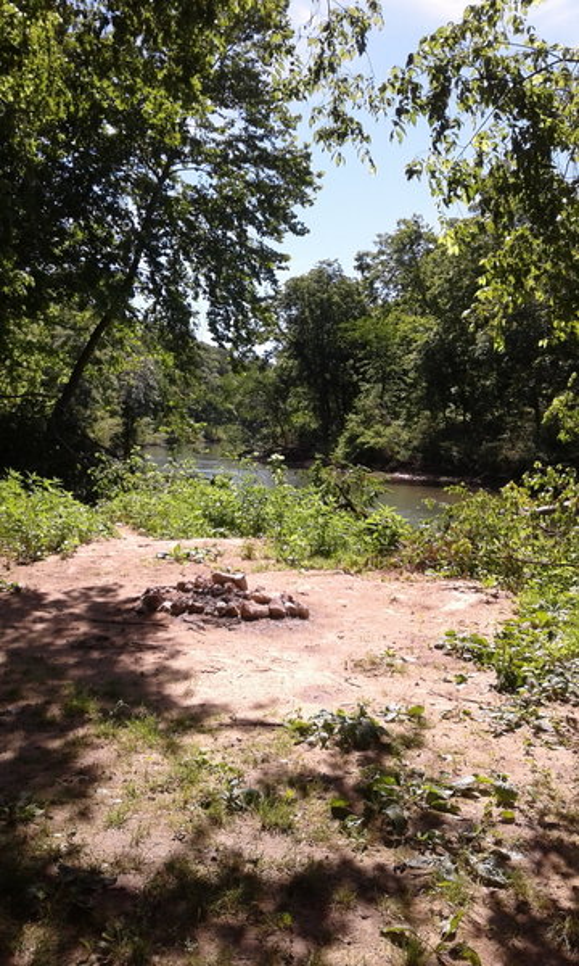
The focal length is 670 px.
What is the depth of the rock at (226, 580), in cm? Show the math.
Edges: (210, 575), (247, 583)
Physical size: about 39.5 cm
Apparent size = sqrt((247 - 210)^2 + (583 - 575)^2) = 38 px
Depth = focal length * physical size / apparent size = 670 * 39.5 / 38 = 696.4 cm
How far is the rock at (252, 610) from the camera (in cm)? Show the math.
Edges: (239, 611), (268, 611)
Physical size: about 27.5 cm
Apparent size = 268 - 239 = 29 px
Depth = focal length * physical size / apparent size = 670 * 27.5 / 29 = 635.3 cm
